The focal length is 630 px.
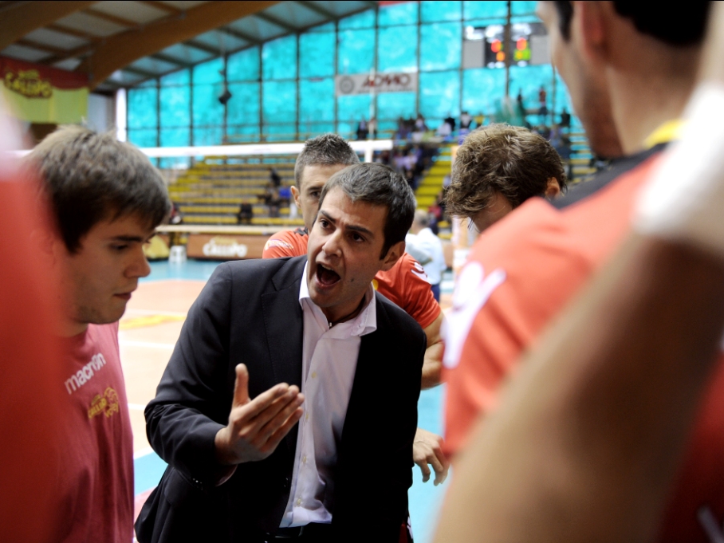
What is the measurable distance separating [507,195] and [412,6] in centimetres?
2741

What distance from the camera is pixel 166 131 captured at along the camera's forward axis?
30.3m

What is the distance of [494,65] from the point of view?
24232mm

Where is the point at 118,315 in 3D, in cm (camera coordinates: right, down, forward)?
(-71, 13, 182)

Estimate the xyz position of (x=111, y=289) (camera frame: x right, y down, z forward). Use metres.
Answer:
(-0.71, 0.05, 1.76)

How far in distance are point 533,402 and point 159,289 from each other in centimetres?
1468

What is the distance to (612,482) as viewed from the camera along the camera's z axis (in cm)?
42

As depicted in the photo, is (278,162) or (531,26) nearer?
(531,26)

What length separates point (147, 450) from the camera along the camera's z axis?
17.3ft

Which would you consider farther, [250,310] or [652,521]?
[250,310]

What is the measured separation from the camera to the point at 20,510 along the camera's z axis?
0.53 metres

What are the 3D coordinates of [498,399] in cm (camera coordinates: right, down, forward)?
(11, 10, 49)

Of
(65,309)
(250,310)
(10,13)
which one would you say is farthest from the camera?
(10,13)

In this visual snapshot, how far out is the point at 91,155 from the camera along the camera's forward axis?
1595 mm

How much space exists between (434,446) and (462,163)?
1.17 m

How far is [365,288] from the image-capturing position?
2573mm

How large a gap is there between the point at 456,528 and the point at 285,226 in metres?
21.1

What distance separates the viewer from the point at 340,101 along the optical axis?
91.1 feet

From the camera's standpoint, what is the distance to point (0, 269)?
0.51 meters

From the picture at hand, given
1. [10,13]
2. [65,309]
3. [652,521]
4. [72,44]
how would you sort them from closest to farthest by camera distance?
[652,521], [65,309], [10,13], [72,44]

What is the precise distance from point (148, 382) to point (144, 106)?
2667cm

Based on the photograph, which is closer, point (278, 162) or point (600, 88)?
point (600, 88)

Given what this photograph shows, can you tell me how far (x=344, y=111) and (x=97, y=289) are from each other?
2697 cm
